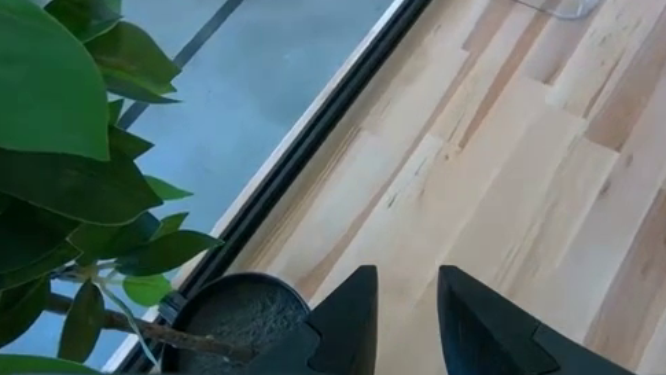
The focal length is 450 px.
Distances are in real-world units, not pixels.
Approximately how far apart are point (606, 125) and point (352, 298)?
0.45 metres

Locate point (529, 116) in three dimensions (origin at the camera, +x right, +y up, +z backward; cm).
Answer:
(20.7, 7.5, -45.6)

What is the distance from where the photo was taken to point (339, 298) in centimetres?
8.3

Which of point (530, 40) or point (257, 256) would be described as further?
point (530, 40)

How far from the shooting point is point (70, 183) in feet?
0.35

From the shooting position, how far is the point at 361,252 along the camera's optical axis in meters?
0.44

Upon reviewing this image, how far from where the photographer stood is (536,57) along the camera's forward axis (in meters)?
0.49

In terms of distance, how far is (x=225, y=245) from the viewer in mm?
470

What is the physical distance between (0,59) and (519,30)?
53.1 centimetres

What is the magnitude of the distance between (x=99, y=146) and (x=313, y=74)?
65.70 inches

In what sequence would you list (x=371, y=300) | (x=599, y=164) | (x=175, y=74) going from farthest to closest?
1. (x=599, y=164)
2. (x=175, y=74)
3. (x=371, y=300)

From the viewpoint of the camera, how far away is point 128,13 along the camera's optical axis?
2214mm

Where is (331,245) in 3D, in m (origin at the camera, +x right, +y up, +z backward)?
(-0.001, -0.059, -0.451)

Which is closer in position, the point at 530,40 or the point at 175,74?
the point at 175,74

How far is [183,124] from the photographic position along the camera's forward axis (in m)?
1.78

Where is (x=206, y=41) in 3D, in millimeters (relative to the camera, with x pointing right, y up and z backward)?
(-530, 614, -1968)

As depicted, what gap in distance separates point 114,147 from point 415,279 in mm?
335

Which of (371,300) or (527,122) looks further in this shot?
(527,122)

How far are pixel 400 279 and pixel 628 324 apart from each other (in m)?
0.20

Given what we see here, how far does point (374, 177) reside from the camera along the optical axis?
0.47 m

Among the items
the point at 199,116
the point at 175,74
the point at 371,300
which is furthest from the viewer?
the point at 199,116

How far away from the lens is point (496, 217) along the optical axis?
1.370 feet

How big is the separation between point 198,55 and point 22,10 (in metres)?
1.99
